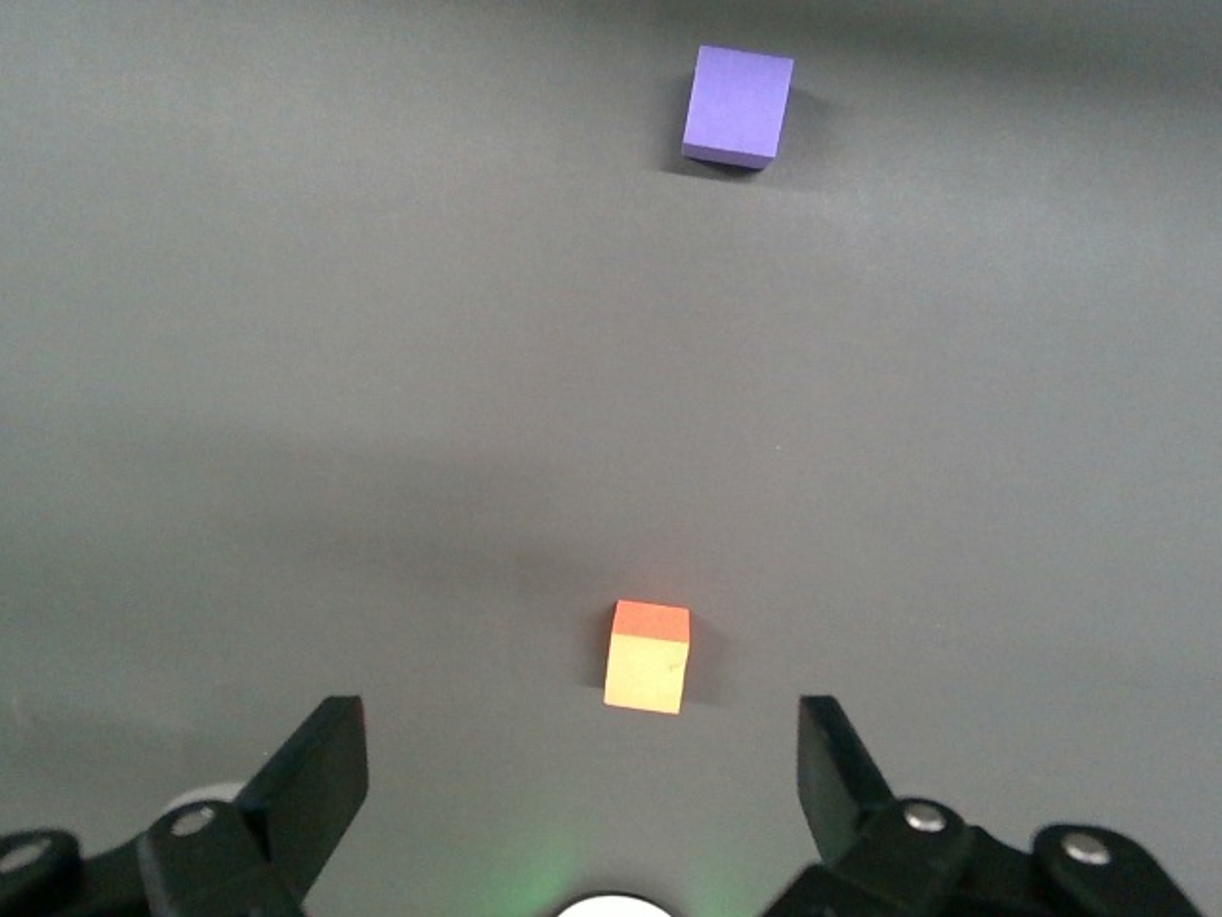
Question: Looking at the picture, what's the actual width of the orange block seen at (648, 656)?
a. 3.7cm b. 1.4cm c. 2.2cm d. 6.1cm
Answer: d

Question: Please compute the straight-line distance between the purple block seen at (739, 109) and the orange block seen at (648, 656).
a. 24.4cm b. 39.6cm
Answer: b

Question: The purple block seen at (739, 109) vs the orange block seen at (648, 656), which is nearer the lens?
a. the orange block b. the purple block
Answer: b

